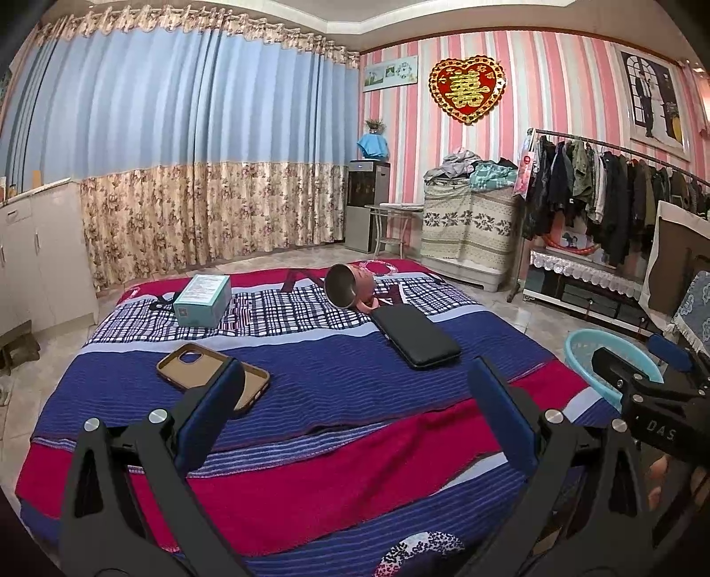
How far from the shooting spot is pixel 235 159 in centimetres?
214.2

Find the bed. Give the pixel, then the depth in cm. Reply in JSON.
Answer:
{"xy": [337, 484], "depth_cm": 17.6}

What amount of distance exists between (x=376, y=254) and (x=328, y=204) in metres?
0.800

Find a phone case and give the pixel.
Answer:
[213,371]

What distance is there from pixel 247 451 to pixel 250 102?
272.8 centimetres

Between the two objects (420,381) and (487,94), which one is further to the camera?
(487,94)

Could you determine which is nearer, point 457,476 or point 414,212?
point 457,476

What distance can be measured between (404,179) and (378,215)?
52.1 centimetres

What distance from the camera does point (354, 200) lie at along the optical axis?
2.997 meters

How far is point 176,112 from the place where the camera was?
5.185 feet

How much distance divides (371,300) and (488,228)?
1.761 meters

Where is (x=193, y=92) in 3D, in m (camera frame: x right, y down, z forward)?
(-1.376, -1.619, 1.605)

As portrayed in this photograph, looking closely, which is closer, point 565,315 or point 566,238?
point 565,315

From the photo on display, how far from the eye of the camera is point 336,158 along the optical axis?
2.919m

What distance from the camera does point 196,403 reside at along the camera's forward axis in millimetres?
72

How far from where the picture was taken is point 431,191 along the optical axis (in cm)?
214.1

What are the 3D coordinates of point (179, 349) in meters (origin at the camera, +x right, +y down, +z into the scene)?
(-0.238, 0.091, 0.311)

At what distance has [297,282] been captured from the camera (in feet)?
1.782

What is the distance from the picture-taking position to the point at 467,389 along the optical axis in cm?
28.8
